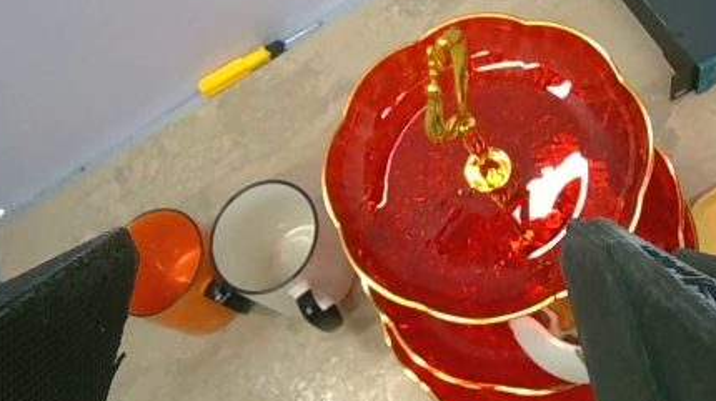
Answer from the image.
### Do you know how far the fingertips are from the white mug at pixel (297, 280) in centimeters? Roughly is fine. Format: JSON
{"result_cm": 38}

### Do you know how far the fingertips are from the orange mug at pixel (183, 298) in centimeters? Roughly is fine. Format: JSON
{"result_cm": 44}

